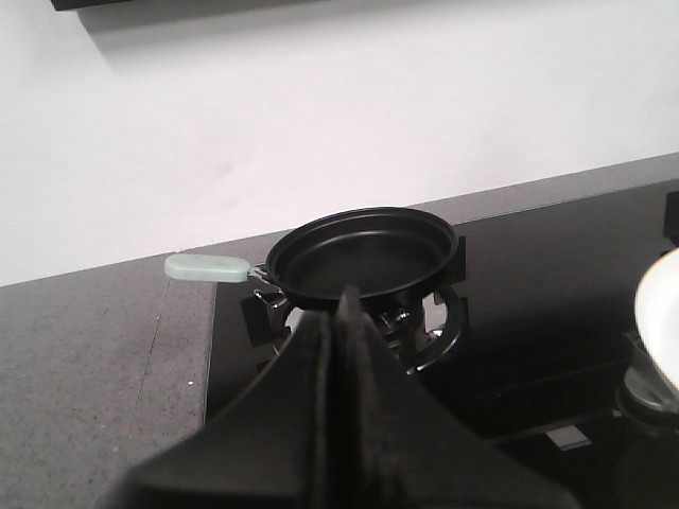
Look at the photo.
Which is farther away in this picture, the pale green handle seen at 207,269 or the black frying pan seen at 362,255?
It's the black frying pan.
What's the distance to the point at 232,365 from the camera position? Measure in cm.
That's 46.9 centimeters.
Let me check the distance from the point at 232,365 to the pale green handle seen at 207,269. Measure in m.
Close to 0.113 meters.
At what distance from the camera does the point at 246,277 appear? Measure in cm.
Around 41.8 centimeters.
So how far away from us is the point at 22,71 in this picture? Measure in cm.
Somewhere near 59.2 centimeters.
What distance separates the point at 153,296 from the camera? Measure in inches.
Estimated at 24.0 inches.
